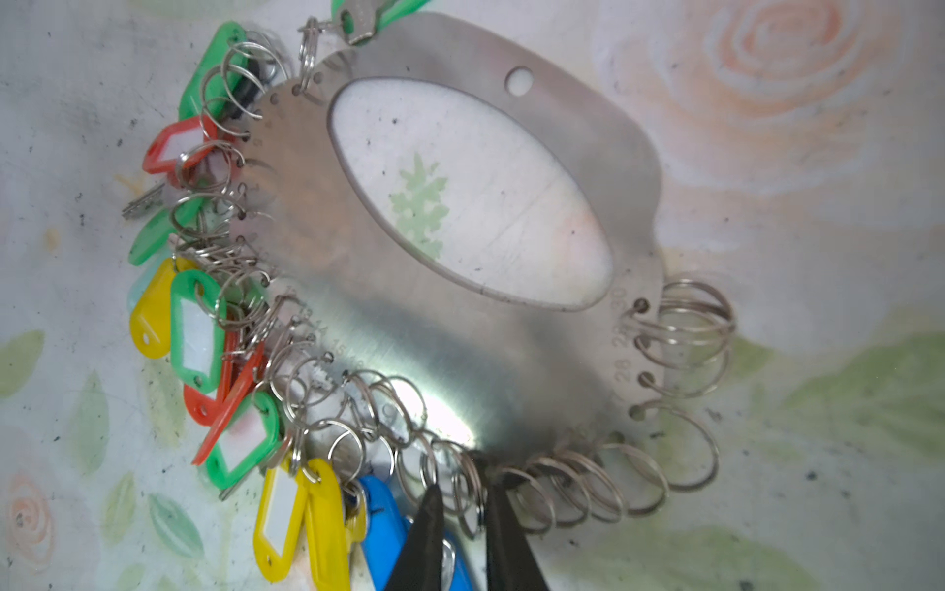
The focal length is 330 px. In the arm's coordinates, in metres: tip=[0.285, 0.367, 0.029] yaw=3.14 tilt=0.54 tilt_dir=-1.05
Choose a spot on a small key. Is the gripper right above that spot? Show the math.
Small key: at (149, 200)
Where the gripper would land: (473, 476)
Gap right in the image ≈ -0.150 m
Gap up in the image ≈ 0.099 m
Image right, in the arm's axes = (cos(yaw), sin(yaw)) = (cos(3.14), sin(3.14)) = (-1.000, 0.002)
Image up, in the arm's axes = (-sin(yaw), cos(yaw)) = (-0.002, -1.000)
Move = gap right * image right + gap up * image up = -0.150 * (-1.000, 0.002) + 0.099 * (-0.002, -1.000) = (0.150, -0.099) m
New position = tip + move = (0.285, 0.367) + (0.150, -0.099) = (0.435, 0.268) m
Distance to move = sqrt(0.150^2 + (-0.099)^2) = 0.180 m
Lined up (within 0.02 m)? 0.180 >= 0.02, so no
